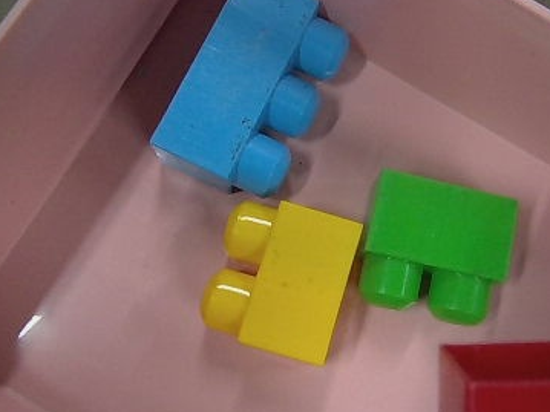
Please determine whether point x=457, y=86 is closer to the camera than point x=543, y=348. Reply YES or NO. NO
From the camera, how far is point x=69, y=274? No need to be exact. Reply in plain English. About 336 mm from the camera.
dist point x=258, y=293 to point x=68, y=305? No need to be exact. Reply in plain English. About 94 mm.
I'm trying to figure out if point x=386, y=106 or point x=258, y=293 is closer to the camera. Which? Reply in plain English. Point x=258, y=293 is closest.
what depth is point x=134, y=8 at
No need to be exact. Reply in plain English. Around 322 mm.
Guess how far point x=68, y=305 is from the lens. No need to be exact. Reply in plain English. About 334 mm.
